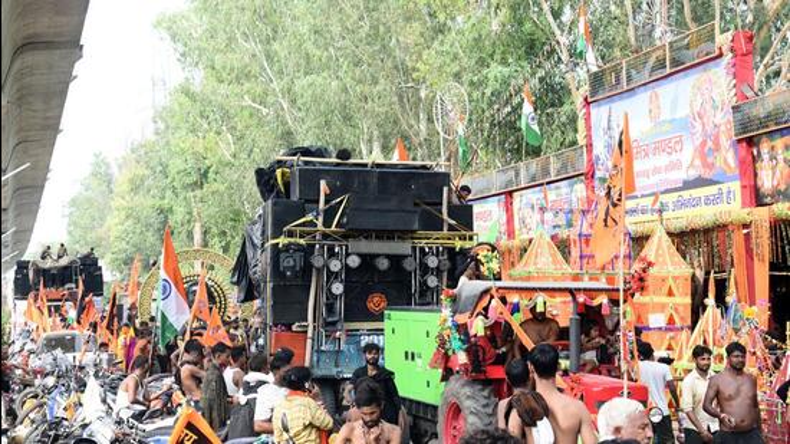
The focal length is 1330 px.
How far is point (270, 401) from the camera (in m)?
9.625
